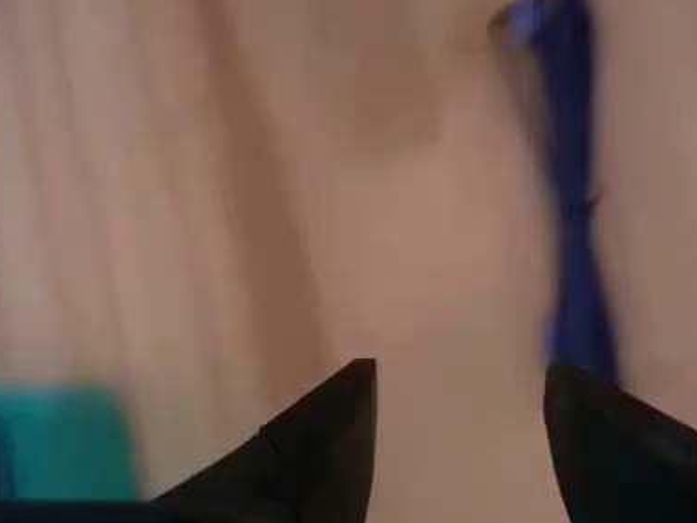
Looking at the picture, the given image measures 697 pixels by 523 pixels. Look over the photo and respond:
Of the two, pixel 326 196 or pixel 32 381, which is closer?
pixel 326 196

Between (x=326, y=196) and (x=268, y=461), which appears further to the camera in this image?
(x=326, y=196)

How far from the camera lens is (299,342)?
24.0 centimetres

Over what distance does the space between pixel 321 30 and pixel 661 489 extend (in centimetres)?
22.5

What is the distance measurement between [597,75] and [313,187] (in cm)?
11.8

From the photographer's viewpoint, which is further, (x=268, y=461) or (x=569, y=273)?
(x=569, y=273)

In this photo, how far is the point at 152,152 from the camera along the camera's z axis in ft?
0.863

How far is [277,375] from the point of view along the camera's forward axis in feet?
0.792

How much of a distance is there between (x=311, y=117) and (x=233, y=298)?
0.080m

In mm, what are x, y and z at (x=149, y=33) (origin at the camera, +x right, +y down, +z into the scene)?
(-84, -97, 268)

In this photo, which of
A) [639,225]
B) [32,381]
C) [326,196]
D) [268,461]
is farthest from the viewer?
[32,381]

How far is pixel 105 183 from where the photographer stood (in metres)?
0.268

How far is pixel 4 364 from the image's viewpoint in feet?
0.896

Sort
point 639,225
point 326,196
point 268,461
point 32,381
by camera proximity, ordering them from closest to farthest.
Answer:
point 268,461 < point 639,225 < point 326,196 < point 32,381

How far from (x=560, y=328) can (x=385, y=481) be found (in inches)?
3.56

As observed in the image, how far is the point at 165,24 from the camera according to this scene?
266 mm

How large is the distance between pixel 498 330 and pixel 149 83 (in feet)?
0.589

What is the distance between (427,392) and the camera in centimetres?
22.5

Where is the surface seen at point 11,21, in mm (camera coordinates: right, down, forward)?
(-148, -106, 285)

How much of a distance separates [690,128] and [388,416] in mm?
157

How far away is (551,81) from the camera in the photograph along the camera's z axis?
223 mm

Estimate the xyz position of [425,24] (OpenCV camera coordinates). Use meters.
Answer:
(0.031, -0.094, 0.237)

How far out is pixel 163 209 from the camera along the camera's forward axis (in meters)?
0.260
